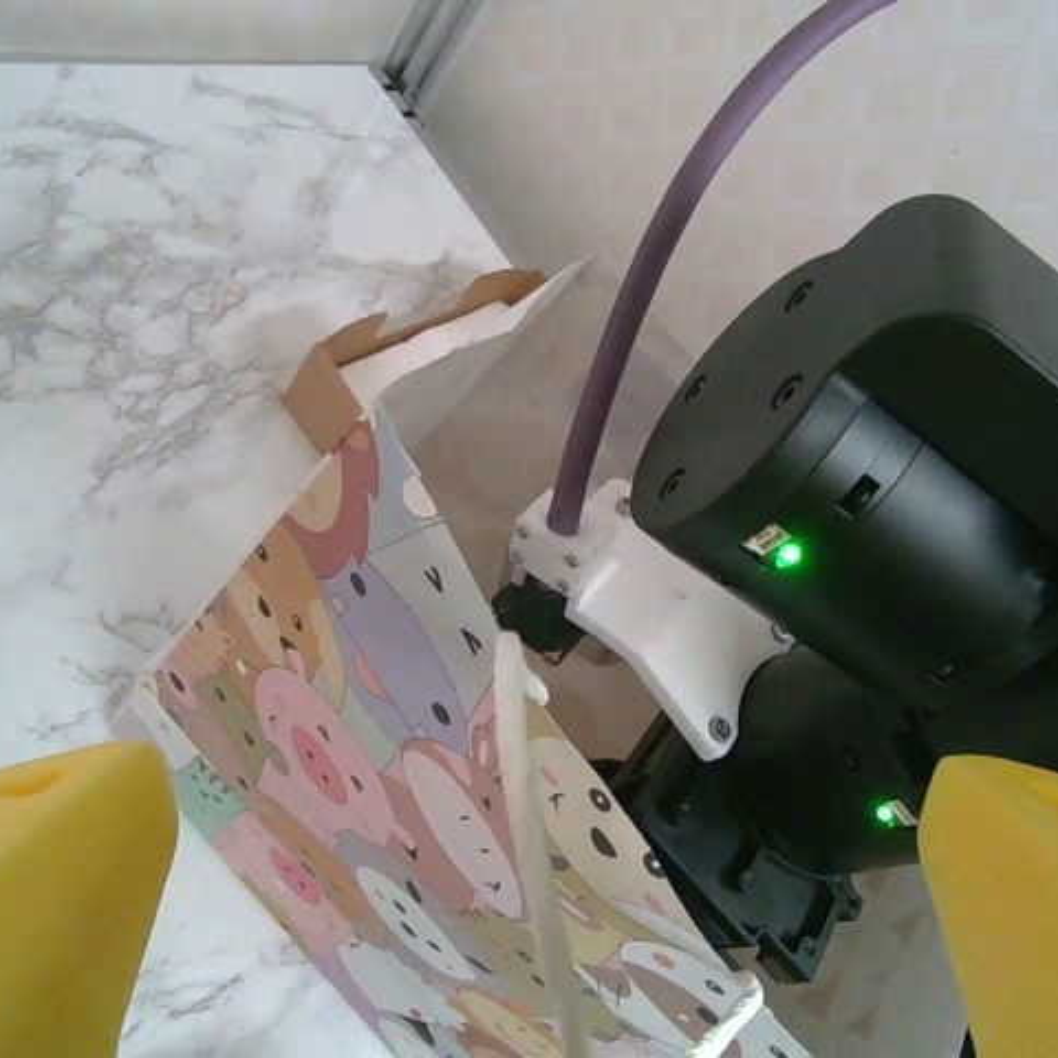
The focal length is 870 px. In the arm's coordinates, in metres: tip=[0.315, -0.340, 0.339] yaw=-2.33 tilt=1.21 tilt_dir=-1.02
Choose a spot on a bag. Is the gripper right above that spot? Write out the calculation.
Bag: at (347, 728)
Where the gripper would land: (67, 1016)
Offset right in the picture ≈ 0.026 m
Offset up in the picture ≈ 0.059 m
Picture right, in the arm's axes = (cos(yaw), sin(yaw)) = (cos(-2.33), sin(-2.33)) = (-0.688, -0.725)
Picture up, in the arm's axes = (-sin(yaw), cos(yaw)) = (0.725, -0.688)
Move = offset right × picture right + offset up × picture up = 0.026 × (-0.688, -0.725) + 0.059 × (0.725, -0.688) = (0.025, -0.059) m
Goal = tip + move = (0.315, -0.340) + (0.025, -0.059) = (0.340, -0.399) m
Length of the move = √(0.025² + (-0.059)²) = 0.064 m
Lined up (within 0.02 m)? 0.064 ≥ 0.02, so no
